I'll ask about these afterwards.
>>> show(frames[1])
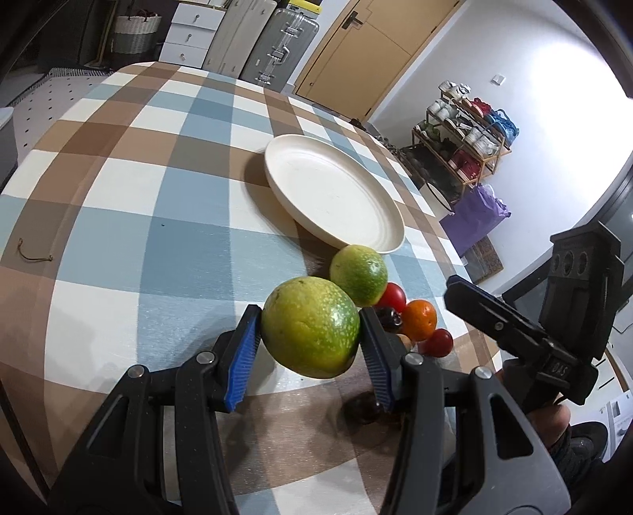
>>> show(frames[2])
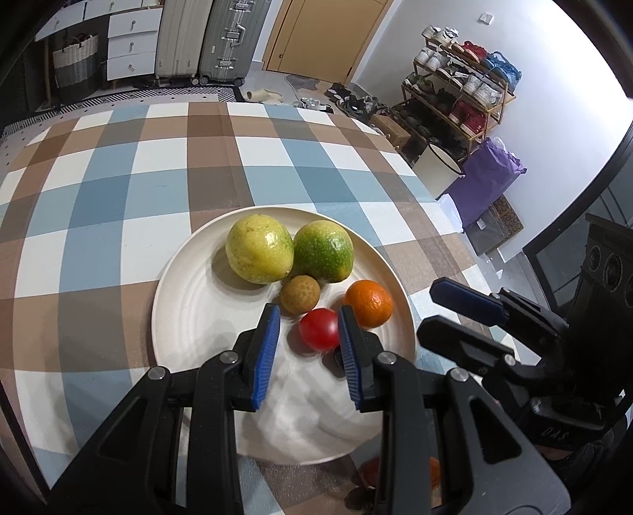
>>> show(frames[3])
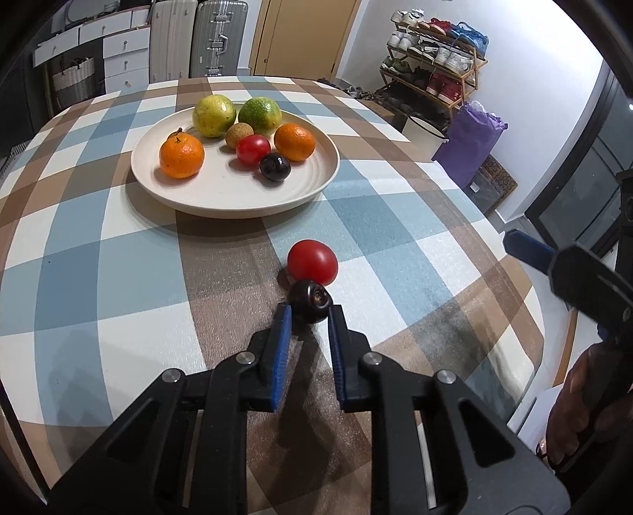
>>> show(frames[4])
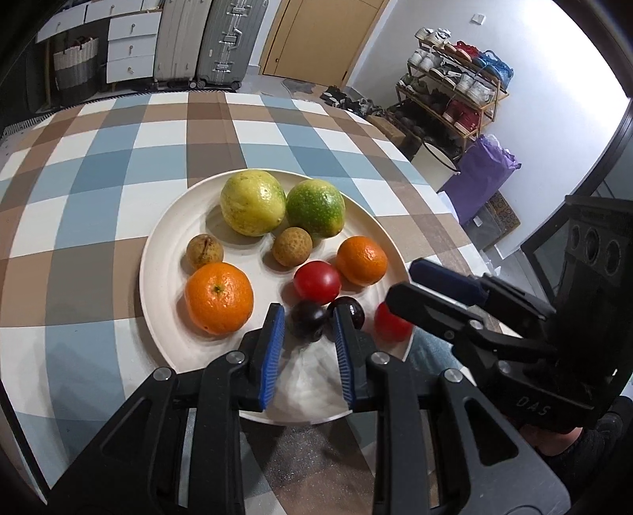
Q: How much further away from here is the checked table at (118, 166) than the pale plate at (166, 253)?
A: 4.4 cm
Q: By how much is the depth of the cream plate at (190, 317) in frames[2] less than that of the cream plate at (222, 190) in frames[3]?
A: 4.6 cm
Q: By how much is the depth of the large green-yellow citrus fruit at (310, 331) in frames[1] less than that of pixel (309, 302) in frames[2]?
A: 9.0 cm
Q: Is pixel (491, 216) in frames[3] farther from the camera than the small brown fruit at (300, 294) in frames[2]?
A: yep
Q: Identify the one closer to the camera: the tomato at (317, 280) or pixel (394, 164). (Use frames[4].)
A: the tomato at (317, 280)
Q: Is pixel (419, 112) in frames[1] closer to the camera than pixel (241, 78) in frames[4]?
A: nope
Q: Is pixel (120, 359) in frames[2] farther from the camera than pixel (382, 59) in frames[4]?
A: nope
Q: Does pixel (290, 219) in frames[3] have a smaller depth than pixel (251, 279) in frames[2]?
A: nope
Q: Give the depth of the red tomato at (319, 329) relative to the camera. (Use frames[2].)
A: 18.0 cm
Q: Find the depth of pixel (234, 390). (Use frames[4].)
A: 6.5 cm
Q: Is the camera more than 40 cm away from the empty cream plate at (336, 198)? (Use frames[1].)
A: nope
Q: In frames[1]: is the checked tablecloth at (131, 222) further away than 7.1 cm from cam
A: yep
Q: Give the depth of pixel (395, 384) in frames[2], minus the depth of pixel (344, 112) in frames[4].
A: -47.4 cm
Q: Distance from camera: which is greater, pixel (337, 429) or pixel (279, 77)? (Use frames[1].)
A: pixel (279, 77)
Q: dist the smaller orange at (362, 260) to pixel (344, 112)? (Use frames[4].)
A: 48.5 cm
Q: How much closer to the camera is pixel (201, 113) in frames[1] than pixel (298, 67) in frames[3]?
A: 194.8 cm
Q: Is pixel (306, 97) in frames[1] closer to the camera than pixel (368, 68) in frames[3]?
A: nope
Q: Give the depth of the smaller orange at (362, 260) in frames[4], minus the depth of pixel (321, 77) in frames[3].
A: -225.4 cm
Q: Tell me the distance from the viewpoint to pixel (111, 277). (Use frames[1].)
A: 13.2 cm
